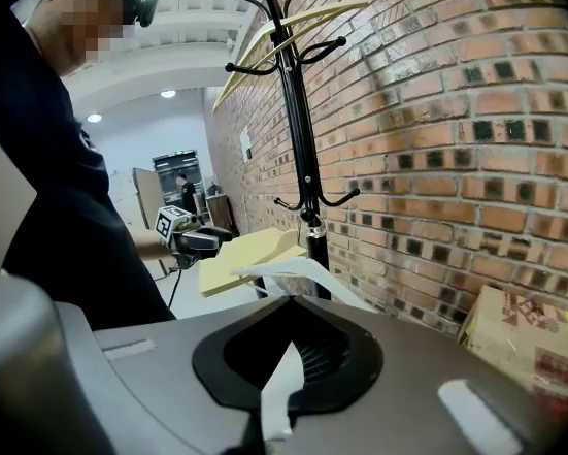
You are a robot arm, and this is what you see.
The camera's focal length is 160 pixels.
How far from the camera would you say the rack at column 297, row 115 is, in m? It's roughly 0.3 m from the lens.
